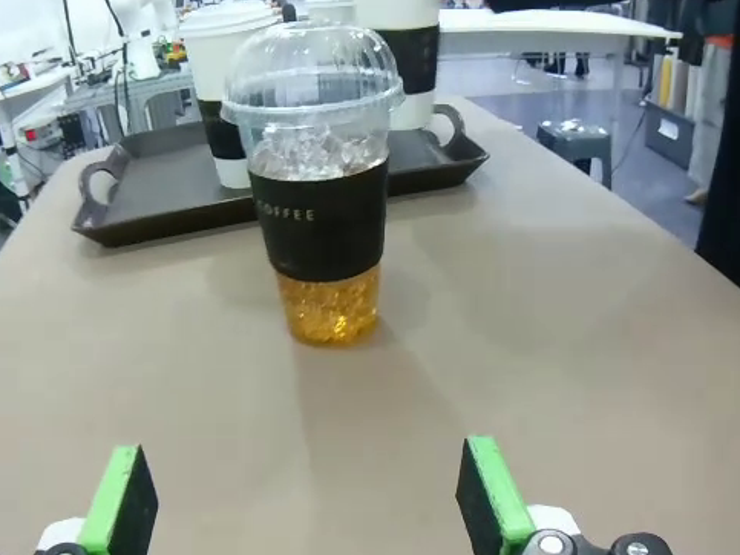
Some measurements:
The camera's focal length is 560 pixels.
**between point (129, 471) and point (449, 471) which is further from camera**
point (449, 471)

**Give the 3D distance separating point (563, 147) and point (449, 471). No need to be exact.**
205 centimetres

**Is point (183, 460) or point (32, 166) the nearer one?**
point (183, 460)

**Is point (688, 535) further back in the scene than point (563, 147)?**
no

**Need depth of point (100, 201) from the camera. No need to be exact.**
52 centimetres

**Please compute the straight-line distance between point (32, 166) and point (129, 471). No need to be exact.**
268 centimetres

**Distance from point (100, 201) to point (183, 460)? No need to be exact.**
36 centimetres

